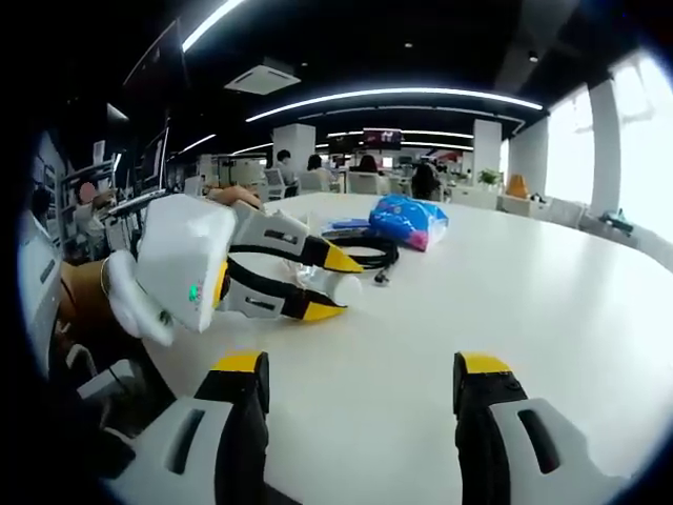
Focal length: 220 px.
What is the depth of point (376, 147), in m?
3.725
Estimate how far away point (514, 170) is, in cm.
453.6
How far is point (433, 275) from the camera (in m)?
0.318
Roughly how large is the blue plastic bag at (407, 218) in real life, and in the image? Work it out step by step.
True span ~ 14.9 cm
Opposite edges: (375, 206), (442, 233)
Span in pixels = sqrt((442 - 375)**2 + (233 - 206)**2) = 72 px
